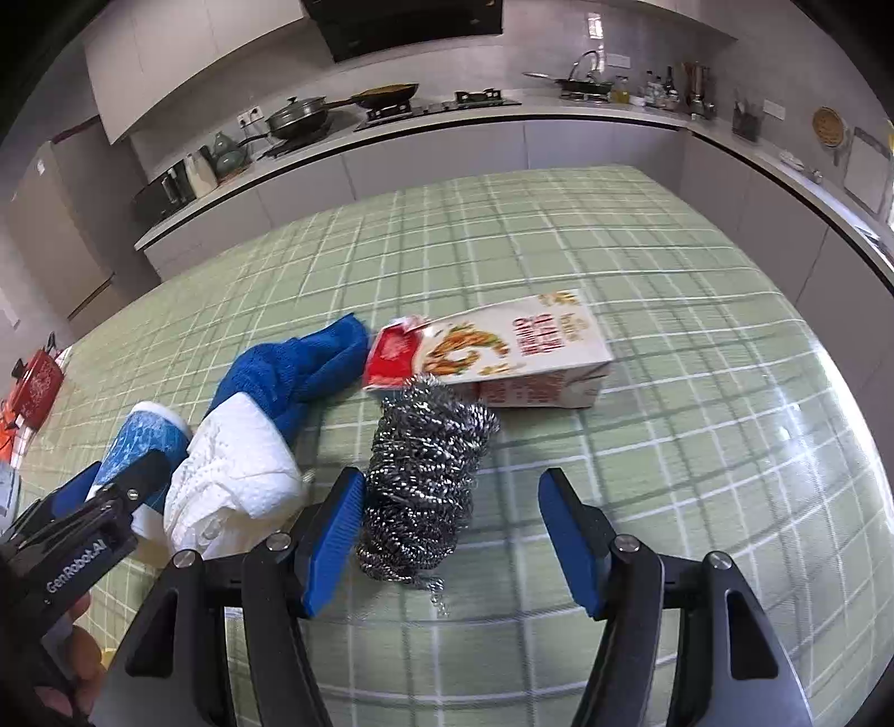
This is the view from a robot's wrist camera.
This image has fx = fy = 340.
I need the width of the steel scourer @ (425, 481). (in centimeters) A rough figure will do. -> 4
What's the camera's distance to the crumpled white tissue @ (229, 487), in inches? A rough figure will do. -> 4
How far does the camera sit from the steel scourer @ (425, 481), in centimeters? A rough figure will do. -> 11
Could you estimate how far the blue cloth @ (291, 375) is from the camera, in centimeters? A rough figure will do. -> 16
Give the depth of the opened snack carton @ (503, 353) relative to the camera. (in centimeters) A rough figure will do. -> 14
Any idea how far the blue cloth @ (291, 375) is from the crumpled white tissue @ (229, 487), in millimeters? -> 74
